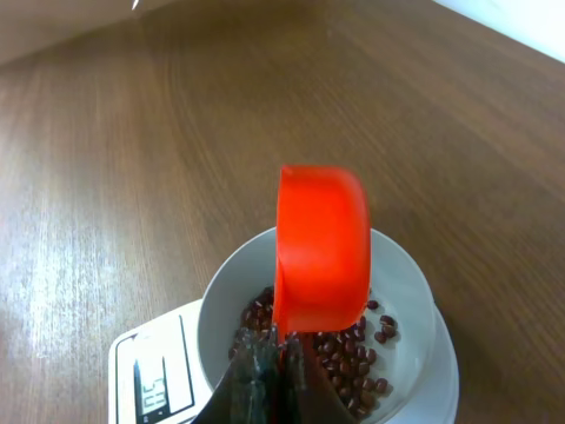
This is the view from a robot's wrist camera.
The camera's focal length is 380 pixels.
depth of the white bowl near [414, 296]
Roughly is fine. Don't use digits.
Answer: two hundred millimetres
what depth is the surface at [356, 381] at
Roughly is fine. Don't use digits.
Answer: two hundred seven millimetres
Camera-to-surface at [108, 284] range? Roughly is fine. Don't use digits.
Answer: three hundred forty-five millimetres
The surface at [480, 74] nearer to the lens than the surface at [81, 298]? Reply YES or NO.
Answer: NO
